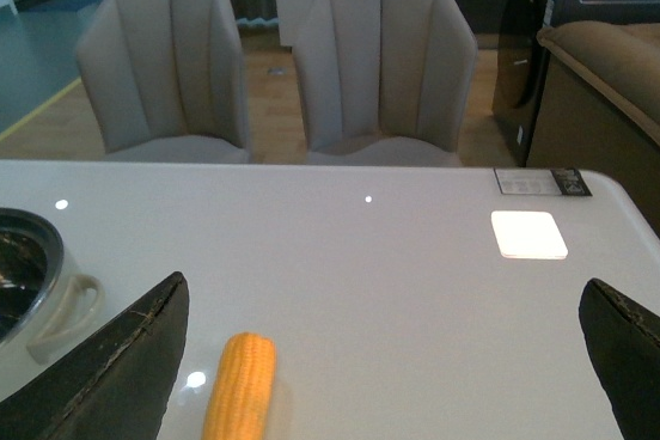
Question: to point at the pot at [50, 311] how must the gripper move in left right and up down
In centimeters, please. Roughly is fine.
Answer: 24 to the left / 20 down

Question: Does pointing the jaws straight at the yellow corn cob at [233, 426] require an upward or a downward shift in the gripper camera image?
Answer: down

Question: What forward advance puts the fingertips level with the yellow corn cob at [233, 426]? In centimeters, please. Roughly is fine.
Answer: 15

Question: Which direction and how far sideways to align the fingertips with the yellow corn cob at [233, 426]? In centimeters, please. Roughly is fine.
Answer: 10 to the left

Question: Along the gripper's pointing direction, how far is the fingertip plane from the pot at [50, 311]? In centimeters, please. Roughly is fine.
Answer: 20

